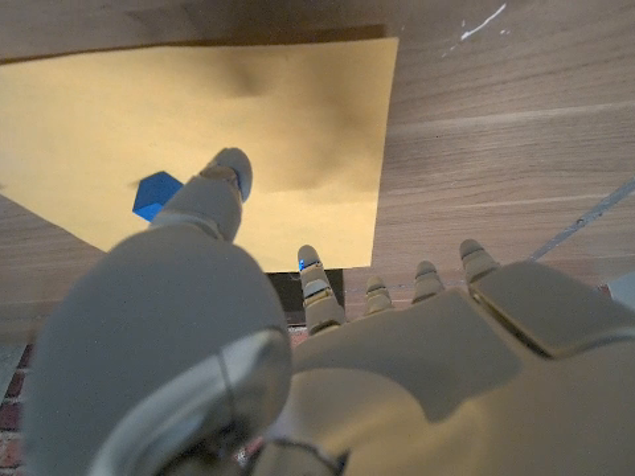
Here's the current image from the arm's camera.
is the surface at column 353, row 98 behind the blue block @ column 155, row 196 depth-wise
No
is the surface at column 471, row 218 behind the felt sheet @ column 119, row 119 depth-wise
Yes
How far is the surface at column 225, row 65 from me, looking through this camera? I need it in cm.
Its depth is about 15.7 cm.
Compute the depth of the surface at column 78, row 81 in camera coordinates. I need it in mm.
Estimated at 165 mm.
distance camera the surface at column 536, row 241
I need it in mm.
349 mm or so.
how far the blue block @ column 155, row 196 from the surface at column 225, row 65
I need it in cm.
Approximately 11.4 cm.
